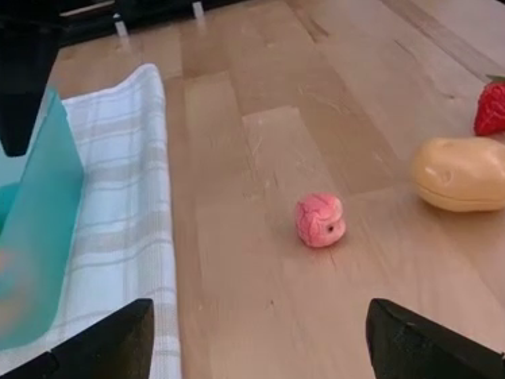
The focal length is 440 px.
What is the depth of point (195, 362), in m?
0.212
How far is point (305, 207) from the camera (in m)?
0.247
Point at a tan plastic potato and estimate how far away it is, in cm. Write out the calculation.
Location: (467, 170)
Endpoints: (467, 139), (467, 211)
Size in pixels = 211 - 139 = 72 px
Actual size: about 3.8 cm
Depth = focal length * actual size / size in pixels = 440 * 3.8 / 72 = 23.2 cm
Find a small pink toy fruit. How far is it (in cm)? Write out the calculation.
Location: (320, 224)
Endpoints: (320, 193), (320, 247)
Size in pixels = 247 - 193 = 54 px
Actual size: about 3.0 cm
Depth = focal length * actual size / size in pixels = 440 * 3.0 / 54 = 24.4 cm
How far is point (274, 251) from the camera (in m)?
0.253
